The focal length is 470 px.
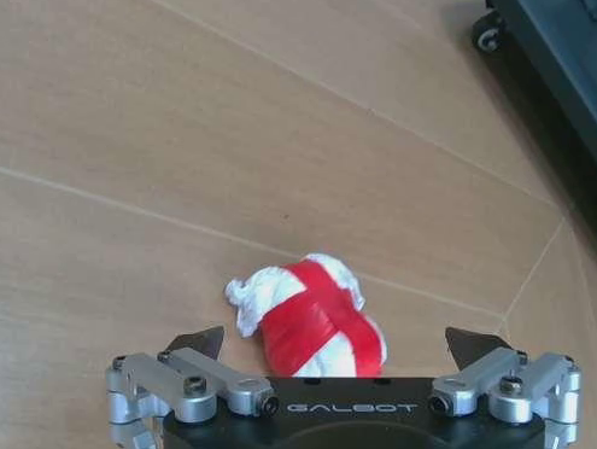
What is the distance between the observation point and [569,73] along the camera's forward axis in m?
0.446

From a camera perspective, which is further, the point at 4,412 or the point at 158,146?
the point at 158,146

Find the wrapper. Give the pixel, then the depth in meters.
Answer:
(308,319), 0.209 meters

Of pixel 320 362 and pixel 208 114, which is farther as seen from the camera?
pixel 208 114

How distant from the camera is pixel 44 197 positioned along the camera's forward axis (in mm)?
243

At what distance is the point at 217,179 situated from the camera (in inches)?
11.88

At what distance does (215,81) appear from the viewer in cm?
33.0

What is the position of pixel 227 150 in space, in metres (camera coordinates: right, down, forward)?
(-0.047, -0.049, 0.314)

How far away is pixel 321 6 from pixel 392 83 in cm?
9.5

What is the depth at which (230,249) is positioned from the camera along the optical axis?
0.948ft

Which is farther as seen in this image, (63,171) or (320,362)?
(63,171)

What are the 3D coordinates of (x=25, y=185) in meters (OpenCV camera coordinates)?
(-0.139, -0.020, 0.242)

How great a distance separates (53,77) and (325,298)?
0.650 feet

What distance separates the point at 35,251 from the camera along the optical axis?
23.3cm

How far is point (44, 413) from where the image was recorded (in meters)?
0.211

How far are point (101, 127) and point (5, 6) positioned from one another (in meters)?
0.086

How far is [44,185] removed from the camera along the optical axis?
246 millimetres

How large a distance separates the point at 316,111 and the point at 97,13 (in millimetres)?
165
